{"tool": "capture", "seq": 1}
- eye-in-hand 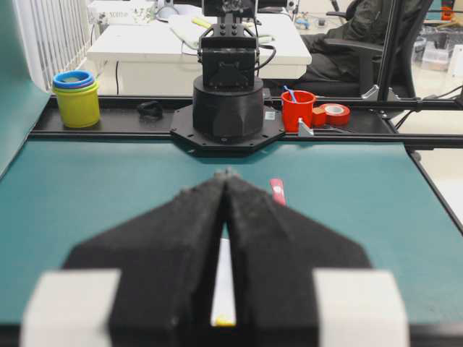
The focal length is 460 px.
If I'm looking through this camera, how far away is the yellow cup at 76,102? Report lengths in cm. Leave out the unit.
76.8

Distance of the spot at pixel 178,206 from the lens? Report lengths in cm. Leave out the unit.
8.7

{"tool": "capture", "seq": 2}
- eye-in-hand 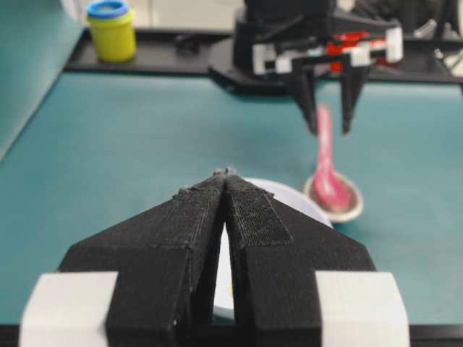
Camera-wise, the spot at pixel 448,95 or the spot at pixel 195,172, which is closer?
spot at pixel 195,172

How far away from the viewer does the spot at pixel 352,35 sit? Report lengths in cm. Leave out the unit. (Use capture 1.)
174.2

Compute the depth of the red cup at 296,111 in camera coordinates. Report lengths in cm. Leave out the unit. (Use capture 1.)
79.6

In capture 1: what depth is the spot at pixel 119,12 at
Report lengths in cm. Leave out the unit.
165.0

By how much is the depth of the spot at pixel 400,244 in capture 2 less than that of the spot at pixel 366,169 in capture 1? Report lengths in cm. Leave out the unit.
29.1

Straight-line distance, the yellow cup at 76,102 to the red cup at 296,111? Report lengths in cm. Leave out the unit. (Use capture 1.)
37.4

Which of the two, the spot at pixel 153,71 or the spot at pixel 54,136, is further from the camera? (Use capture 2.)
spot at pixel 153,71

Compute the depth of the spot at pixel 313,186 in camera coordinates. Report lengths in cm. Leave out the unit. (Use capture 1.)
66.4

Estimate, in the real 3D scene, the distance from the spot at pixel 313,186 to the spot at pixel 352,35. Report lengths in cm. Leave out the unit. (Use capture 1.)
125.4

